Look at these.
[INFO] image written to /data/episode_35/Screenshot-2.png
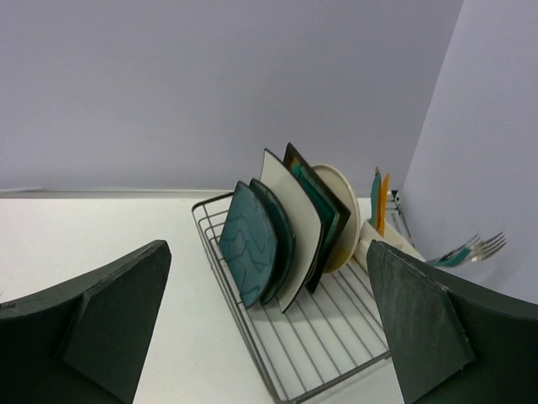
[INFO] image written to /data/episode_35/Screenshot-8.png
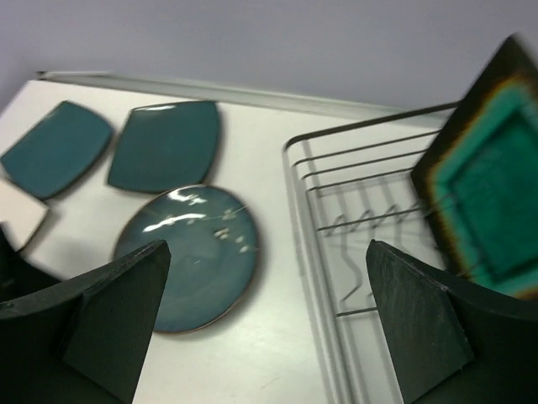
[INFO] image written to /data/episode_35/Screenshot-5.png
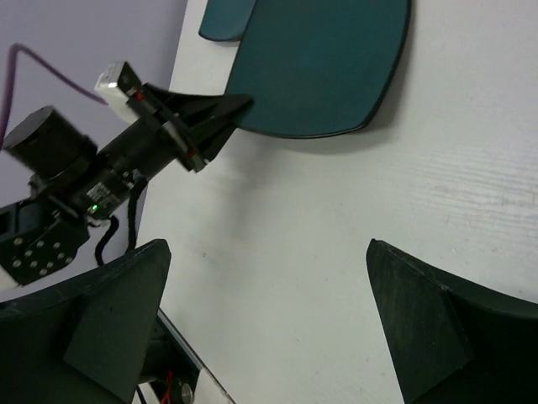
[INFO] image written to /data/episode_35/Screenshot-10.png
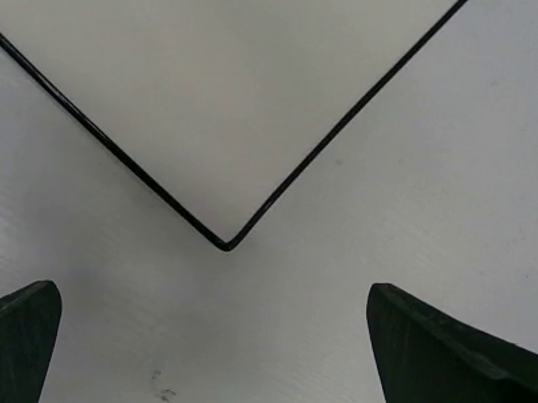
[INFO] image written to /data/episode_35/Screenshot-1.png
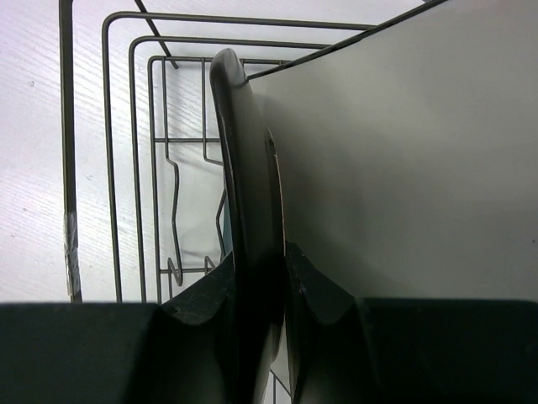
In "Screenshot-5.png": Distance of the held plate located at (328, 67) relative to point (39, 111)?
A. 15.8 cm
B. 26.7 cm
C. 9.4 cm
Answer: B.
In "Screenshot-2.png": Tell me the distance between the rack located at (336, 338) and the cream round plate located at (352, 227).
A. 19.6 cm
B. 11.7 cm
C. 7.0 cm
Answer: A.
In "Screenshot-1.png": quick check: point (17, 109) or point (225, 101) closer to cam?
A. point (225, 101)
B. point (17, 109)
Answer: A.
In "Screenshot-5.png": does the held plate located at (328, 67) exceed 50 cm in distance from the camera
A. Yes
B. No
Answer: B.
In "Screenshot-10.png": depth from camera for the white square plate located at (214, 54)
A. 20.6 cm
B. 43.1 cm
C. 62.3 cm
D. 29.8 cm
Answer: A.
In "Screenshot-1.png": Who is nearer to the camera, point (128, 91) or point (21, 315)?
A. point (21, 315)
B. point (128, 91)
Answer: A.
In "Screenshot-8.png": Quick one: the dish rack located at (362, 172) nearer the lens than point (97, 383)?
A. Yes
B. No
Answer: B.
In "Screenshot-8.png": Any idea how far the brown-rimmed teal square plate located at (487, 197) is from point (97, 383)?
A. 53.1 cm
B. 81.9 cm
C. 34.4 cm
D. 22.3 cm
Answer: C.
